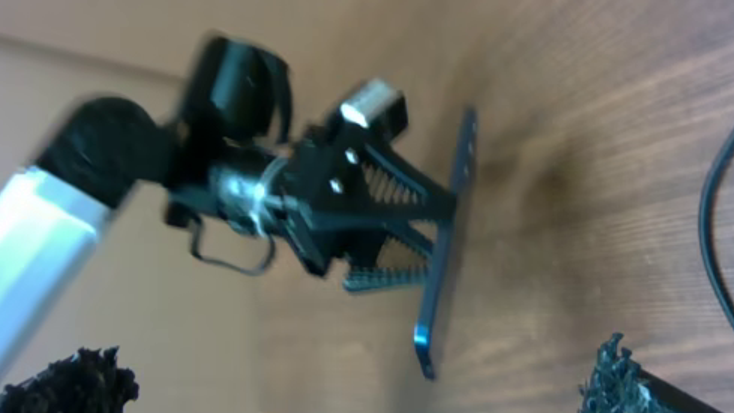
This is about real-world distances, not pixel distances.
Operator: Tell me how far it is between the spot at column 353, row 386 and the spot at column 162, row 272. A rough figure will do.
Robot: 51cm
Operator: Next: depth of the spot at column 131, row 406 minus depth of the spot at column 336, row 283. A rough figure will do.
Robot: 19cm
Operator: How much is the distance from the spot at column 397, row 117 to the spot at column 370, row 239? A rough figure will do.
Robot: 9cm
Operator: Between the spot at column 162, row 272 and the spot at column 353, row 386, which is at greater depth?
Robot: the spot at column 162, row 272
Operator: How far is the spot at column 380, row 147 to the spot at column 336, row 283? A rough figure will do.
Robot: 42cm
